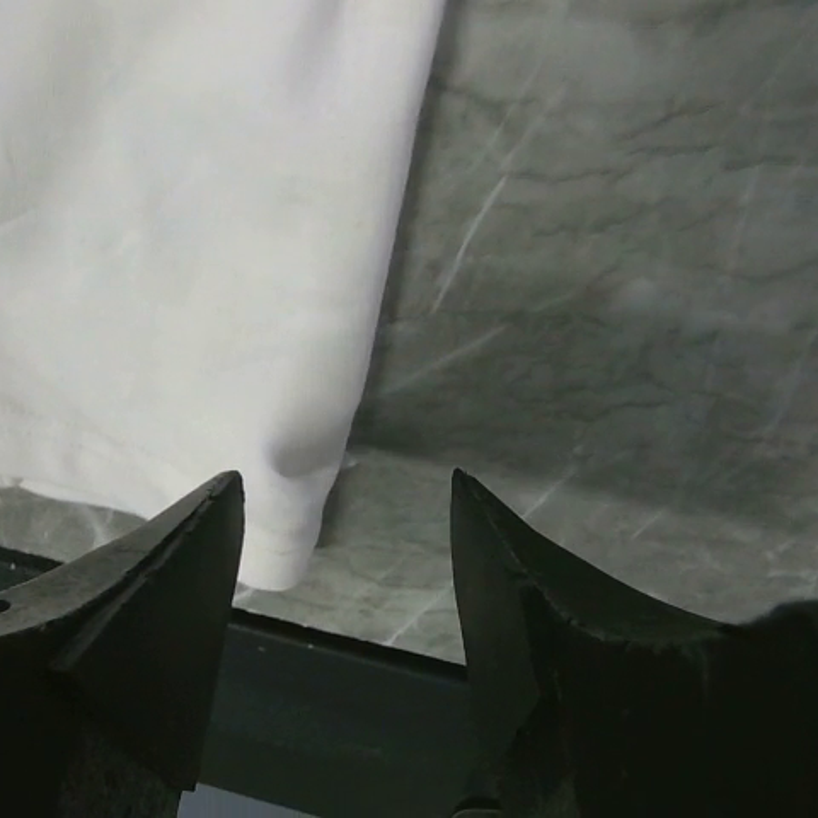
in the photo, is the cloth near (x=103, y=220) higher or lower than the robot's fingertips In the photo, the cloth near (x=103, y=220) appears higher than the robot's fingertips.
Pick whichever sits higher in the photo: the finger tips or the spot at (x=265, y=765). In the photo, the finger tips appear higher than the spot at (x=265, y=765).
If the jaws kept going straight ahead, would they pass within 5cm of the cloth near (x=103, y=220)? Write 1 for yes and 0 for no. 0
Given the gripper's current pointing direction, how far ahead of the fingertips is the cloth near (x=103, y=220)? The forward offset of the cloth near (x=103, y=220) from the gripper's fingertips along the approach axis is 4cm.
